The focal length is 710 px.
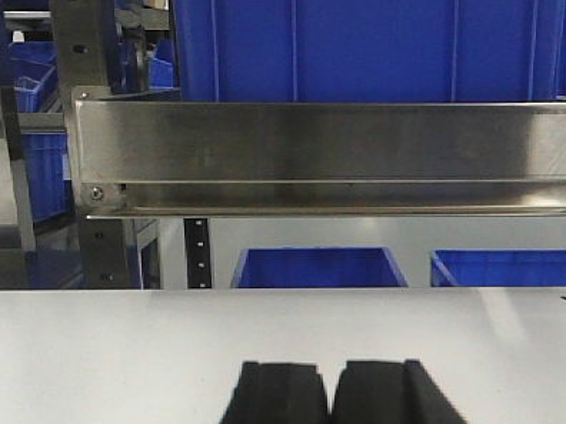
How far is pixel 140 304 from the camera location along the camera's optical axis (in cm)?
63.7

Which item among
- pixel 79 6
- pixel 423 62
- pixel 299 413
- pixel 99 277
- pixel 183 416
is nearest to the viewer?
pixel 299 413

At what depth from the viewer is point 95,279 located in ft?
2.619

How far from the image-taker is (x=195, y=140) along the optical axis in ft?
1.992

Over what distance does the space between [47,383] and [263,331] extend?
0.549 ft

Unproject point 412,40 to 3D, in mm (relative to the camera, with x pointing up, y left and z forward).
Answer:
(146, -110, 599)

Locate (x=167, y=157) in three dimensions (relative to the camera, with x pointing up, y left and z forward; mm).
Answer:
(46, 97, 612)

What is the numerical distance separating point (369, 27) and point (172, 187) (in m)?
0.222

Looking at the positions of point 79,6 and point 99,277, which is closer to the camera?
point 79,6

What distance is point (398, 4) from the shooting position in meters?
0.593

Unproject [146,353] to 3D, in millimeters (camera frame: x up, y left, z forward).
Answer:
(-111, 106, 561)

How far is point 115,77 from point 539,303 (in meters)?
0.469

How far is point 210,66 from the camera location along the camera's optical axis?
0.609 meters

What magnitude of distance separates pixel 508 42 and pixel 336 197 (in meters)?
0.198

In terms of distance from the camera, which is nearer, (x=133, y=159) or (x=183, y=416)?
(x=183, y=416)

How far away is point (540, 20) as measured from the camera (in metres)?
0.591

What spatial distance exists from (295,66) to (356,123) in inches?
2.81

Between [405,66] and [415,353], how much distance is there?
0.243 metres

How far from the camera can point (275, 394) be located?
0.103 metres

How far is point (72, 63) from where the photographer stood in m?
0.715

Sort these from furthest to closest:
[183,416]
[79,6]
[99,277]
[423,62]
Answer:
[99,277], [79,6], [423,62], [183,416]

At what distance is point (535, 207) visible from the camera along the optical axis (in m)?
0.621

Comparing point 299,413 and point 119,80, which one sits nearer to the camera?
point 299,413
